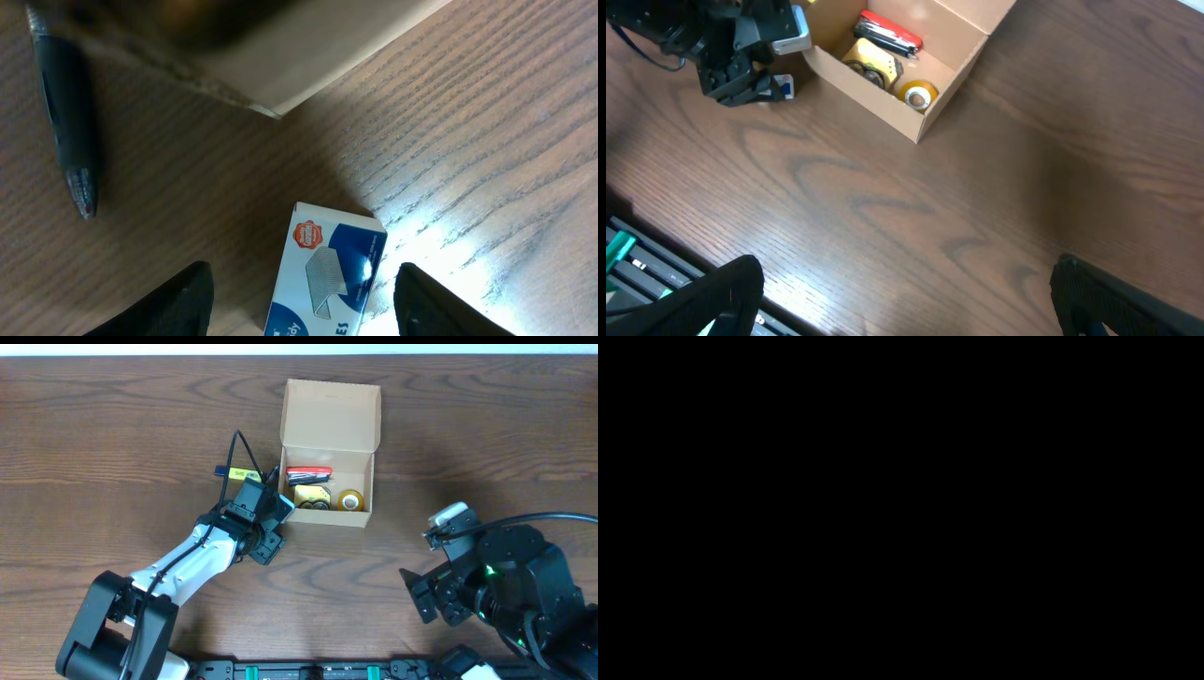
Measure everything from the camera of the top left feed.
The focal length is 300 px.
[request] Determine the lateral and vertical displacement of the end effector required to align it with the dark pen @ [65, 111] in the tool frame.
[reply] left: 0.073 m / up: 0.047 m
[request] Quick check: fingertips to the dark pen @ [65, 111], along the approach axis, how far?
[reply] roughly 0.021 m
